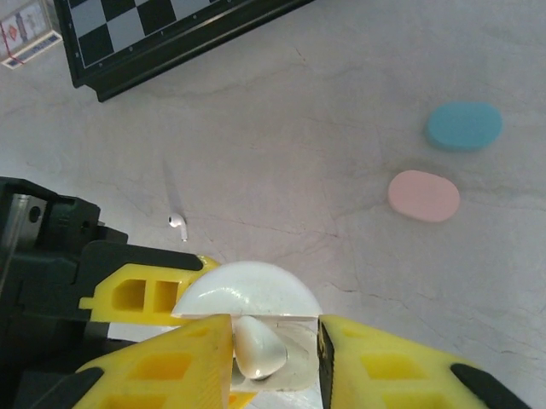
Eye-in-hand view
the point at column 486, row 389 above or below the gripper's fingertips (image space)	below
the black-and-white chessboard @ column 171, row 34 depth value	354 mm
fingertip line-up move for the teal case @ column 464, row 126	169 mm right and 6 mm up
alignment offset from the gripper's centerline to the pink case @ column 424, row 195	134 mm right and 49 mm down
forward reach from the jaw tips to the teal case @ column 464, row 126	225 mm
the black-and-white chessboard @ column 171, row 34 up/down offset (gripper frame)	80 mm up
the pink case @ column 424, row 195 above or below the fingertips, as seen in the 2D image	above
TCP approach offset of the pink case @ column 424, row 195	199 mm
